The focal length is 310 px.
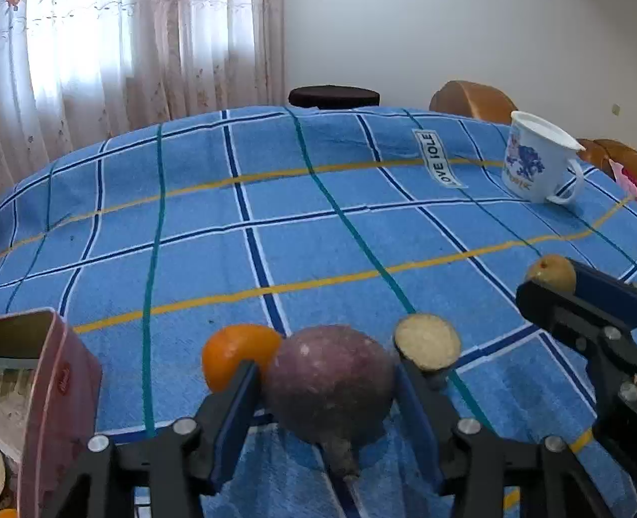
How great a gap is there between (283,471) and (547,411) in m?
0.141

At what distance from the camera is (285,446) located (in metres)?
0.114

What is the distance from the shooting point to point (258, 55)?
168.7 cm

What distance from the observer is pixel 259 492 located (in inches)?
3.79

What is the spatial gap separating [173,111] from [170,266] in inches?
51.68

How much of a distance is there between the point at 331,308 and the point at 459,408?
9.1 cm

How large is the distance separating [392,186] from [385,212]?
5.3 centimetres

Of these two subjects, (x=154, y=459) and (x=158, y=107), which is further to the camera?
(x=158, y=107)

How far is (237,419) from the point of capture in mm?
82

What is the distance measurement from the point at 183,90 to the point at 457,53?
6.181 feet

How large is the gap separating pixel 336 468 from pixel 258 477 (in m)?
0.041

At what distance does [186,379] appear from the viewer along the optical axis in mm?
136

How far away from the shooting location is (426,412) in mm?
77

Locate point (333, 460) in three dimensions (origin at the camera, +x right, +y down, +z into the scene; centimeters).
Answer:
(0.5, 6.7, 8.7)

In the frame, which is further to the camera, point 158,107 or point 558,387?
point 158,107

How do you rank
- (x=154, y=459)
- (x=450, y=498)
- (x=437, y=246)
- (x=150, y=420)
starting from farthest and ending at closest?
(x=437, y=246)
(x=150, y=420)
(x=450, y=498)
(x=154, y=459)

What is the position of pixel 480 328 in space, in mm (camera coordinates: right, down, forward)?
(97, 40, 163)

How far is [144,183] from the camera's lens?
0.923ft

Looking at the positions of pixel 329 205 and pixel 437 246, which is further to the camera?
pixel 329 205

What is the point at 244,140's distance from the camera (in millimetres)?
305

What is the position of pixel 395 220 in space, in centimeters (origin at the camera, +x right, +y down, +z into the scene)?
(6.5, -3.3, 25.1)

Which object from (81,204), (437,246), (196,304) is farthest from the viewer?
(81,204)

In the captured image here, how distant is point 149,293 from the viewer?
18.1 centimetres
